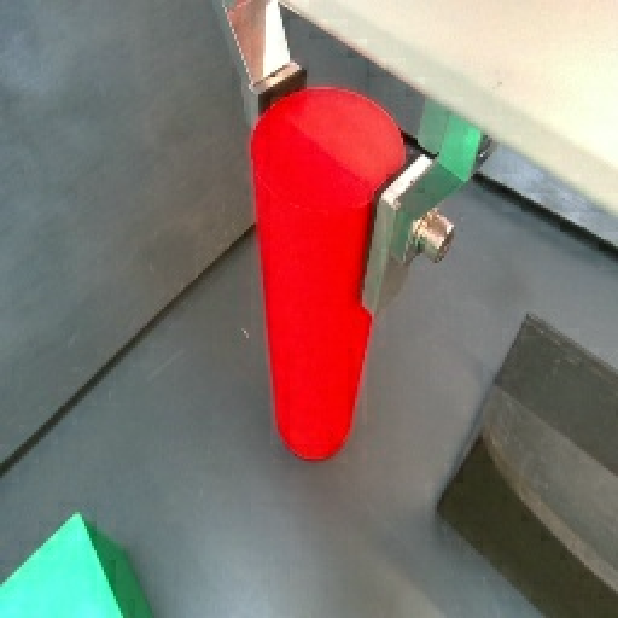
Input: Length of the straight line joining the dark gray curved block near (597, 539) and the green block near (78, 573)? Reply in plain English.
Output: 25.8 centimetres
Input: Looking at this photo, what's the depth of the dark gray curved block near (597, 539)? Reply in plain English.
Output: That's 20.1 centimetres.
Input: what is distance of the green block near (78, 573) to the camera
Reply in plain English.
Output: Around 16.1 centimetres.
